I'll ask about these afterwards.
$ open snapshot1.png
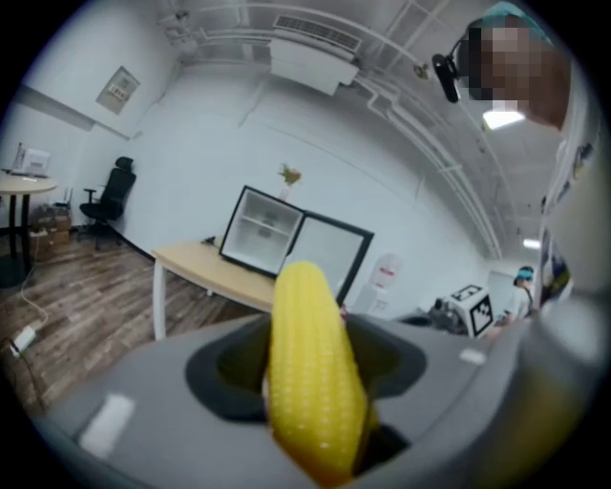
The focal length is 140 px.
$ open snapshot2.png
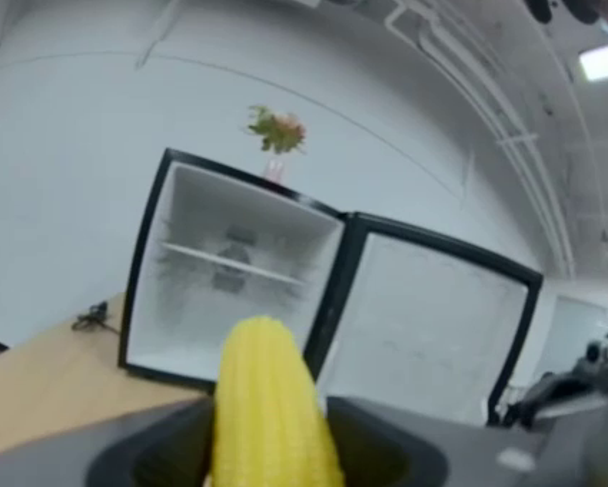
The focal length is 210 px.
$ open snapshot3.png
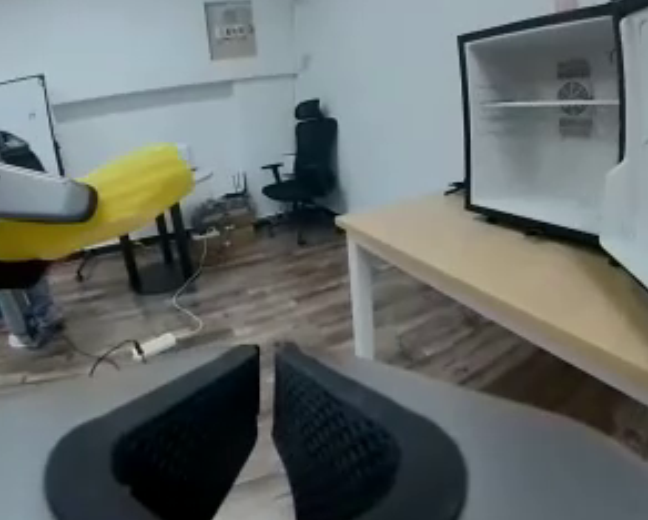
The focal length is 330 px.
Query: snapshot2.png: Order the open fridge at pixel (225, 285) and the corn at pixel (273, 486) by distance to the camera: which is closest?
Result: the corn
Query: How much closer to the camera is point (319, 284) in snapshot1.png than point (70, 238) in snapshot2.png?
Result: 0.63 m
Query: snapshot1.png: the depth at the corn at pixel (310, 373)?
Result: about 0.07 m
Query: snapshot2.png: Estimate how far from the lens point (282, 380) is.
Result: about 0.09 m
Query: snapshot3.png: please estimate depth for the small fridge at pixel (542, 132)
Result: about 0.82 m
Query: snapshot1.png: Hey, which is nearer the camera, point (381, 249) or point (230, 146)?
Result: point (230, 146)
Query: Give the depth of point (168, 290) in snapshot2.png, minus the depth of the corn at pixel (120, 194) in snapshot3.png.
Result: 0.33 m
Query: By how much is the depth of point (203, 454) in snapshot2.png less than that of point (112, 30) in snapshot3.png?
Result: 1.87 m
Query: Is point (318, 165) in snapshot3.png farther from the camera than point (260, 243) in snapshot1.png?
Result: yes
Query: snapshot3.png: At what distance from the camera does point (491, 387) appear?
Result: about 1.28 m
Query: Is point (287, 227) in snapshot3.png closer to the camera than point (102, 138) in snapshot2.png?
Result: no
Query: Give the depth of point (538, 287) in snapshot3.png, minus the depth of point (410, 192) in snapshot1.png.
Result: -1.27 m
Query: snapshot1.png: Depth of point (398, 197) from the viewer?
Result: about 1.81 m
